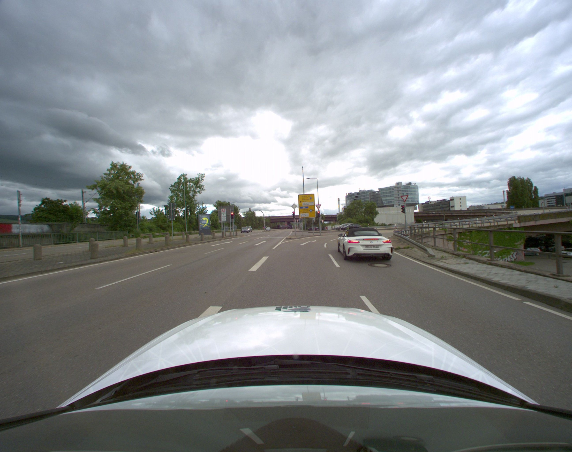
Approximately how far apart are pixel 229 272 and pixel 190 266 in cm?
209

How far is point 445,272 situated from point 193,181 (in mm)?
51511

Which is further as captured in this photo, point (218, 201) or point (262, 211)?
point (218, 201)

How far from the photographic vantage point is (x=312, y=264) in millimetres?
8095

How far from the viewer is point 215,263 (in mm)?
8464

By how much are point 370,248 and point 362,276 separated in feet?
7.08

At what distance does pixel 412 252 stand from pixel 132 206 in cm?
3480

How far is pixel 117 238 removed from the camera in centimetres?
2721

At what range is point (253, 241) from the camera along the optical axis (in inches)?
780

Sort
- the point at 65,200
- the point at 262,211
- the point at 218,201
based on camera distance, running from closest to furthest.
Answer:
1. the point at 65,200
2. the point at 262,211
3. the point at 218,201

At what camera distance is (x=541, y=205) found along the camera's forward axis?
4834cm

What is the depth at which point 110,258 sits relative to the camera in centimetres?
993

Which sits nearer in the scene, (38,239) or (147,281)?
(147,281)

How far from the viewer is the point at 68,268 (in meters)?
7.92

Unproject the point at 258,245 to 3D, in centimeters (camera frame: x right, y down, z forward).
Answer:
(-230, 150, 1553)

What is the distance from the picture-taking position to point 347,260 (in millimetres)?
8635

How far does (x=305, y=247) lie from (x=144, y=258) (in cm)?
854

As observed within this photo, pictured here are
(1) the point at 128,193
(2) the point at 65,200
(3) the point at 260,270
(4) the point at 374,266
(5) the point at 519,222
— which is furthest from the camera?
(2) the point at 65,200

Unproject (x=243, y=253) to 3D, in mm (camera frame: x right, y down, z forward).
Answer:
(-2434, 1507, 11240)

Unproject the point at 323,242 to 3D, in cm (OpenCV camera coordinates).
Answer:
(265, 143, 1702)

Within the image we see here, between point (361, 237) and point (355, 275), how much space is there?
2411mm

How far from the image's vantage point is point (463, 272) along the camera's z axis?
20.2ft

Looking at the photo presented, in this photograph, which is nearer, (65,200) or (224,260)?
(224,260)
